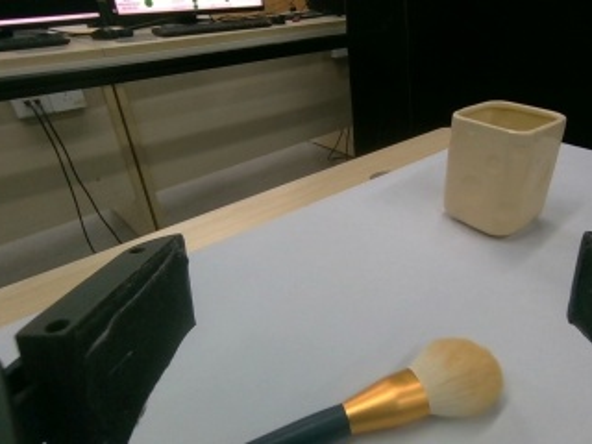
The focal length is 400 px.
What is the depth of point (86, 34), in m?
1.42
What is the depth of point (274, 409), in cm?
24.0
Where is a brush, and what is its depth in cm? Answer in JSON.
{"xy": [448, 383], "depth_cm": 22.3}
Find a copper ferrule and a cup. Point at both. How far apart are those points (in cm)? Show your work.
Copper ferrule: at (391, 404), depth: about 22.3 cm
Cup: at (505, 134), depth: about 33.5 cm
Gap in the image plane: about 20.7 cm
Depth gap = 33.5 - 22.3 = 11.2 cm
Distance = sqrt(gap in the image plane^2 + depth gap^2) = sqrt(20.7^2 + 11.2^2) = 23.5 cm
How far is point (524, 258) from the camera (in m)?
0.36
